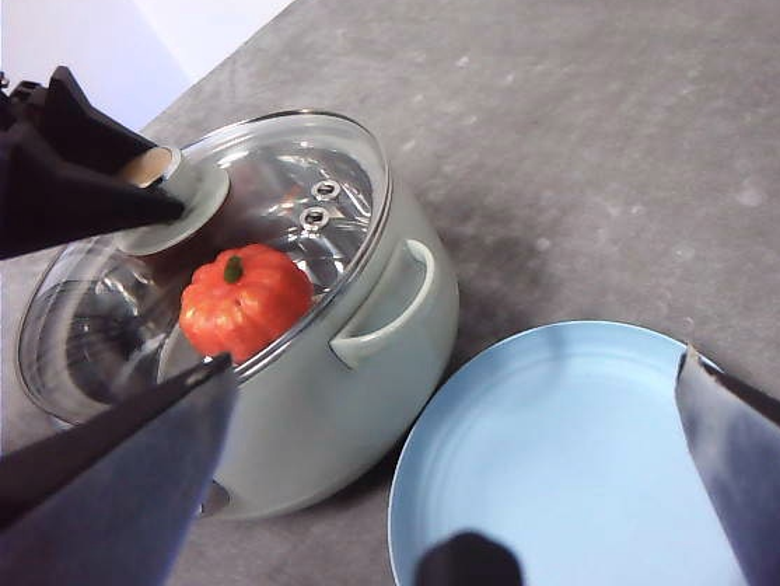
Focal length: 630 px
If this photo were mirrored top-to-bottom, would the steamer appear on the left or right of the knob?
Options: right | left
right

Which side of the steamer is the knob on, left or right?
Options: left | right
left

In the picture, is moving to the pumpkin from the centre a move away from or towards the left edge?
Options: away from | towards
towards

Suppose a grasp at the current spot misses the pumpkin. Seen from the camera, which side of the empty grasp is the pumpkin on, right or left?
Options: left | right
left

